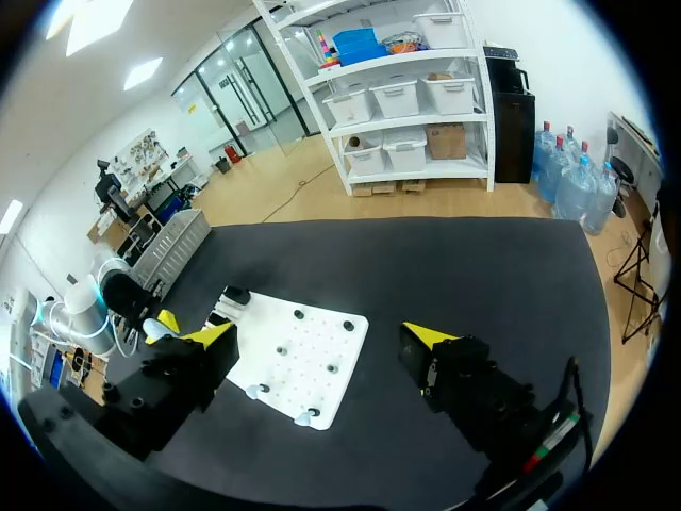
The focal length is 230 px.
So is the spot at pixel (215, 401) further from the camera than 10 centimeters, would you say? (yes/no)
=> Yes.
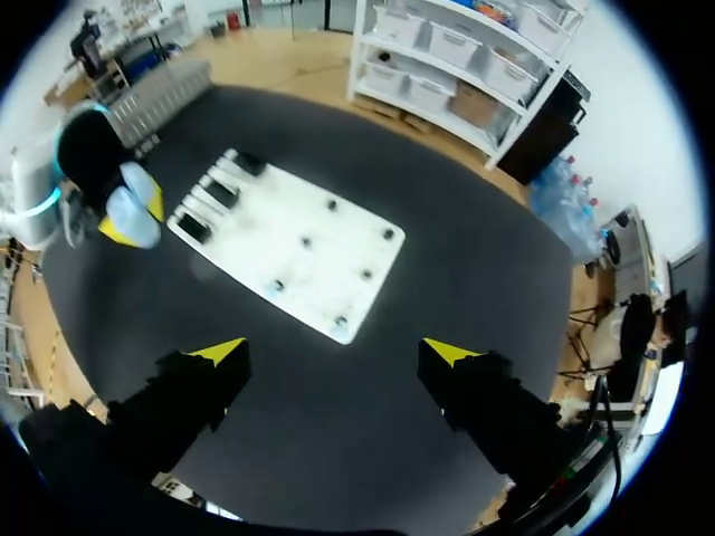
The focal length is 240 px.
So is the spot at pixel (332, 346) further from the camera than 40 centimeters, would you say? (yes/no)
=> No.
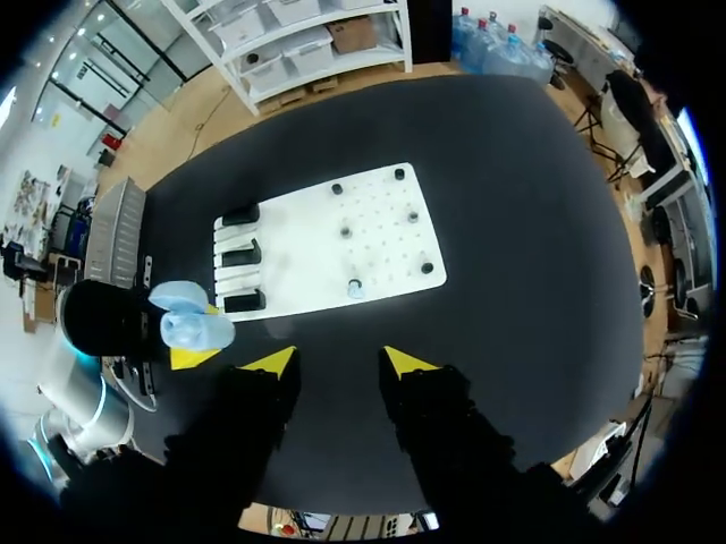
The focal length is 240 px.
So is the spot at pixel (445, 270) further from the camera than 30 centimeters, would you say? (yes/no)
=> No.
